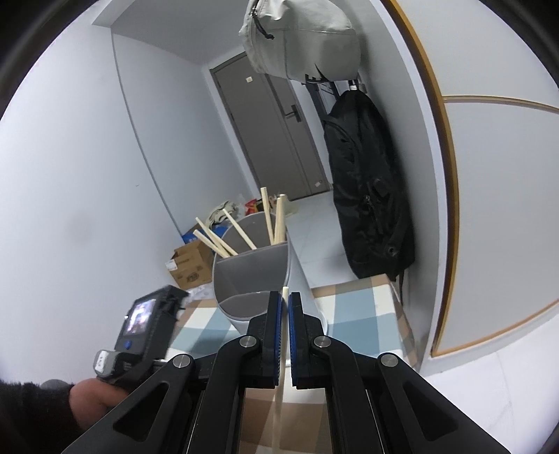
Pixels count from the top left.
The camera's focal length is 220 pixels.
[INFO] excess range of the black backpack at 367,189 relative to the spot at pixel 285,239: 5.2in
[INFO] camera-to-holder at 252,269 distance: 10.3in
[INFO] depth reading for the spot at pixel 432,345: 15.0in
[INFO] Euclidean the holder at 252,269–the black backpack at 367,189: 10.3in
